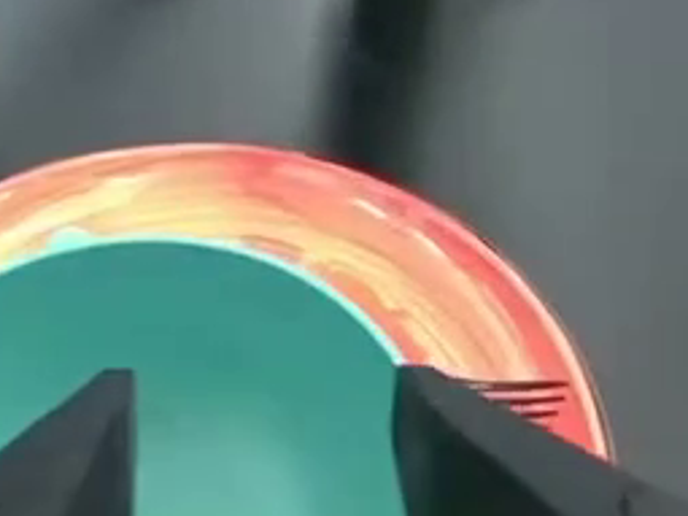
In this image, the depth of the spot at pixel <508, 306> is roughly 30 cm.
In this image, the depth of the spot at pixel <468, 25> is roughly 48 cm.
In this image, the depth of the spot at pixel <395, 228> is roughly 33 cm.
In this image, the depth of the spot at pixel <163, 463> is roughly 25 cm.
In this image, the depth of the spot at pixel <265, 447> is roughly 25 cm.
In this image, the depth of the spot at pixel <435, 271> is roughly 32 cm.
